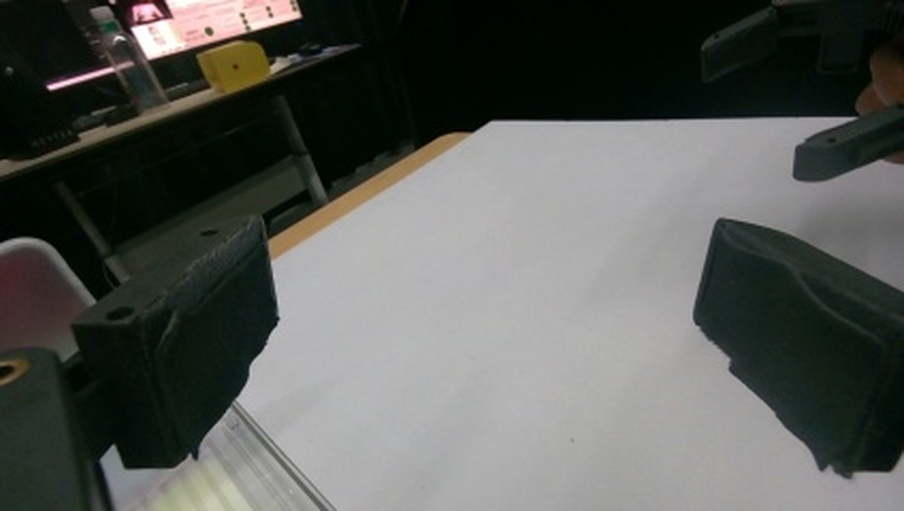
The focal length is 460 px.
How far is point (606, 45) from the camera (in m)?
0.892
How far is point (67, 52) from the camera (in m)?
1.270
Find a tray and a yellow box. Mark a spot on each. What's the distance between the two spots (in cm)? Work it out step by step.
Tray: pixel (250, 471), depth ≈ 25.3 cm
Yellow box: pixel (235, 64), depth ≈ 120.6 cm
Difference across the image ≈ 76.8 cm
Depth difference = 120.6 - 25.3 = 95.3 cm
Straight-line distance = √(difference across the image² + depth difference²) = √(76.8² + 95.3²) = 122.4 cm
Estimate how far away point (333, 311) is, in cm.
36.8
